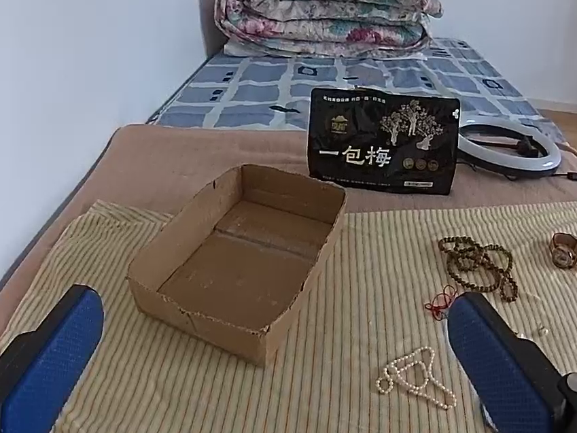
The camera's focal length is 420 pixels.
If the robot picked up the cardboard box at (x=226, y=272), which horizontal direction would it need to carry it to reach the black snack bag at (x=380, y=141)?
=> right
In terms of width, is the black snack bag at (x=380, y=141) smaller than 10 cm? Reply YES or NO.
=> NO
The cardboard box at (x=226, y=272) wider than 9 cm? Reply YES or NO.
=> YES
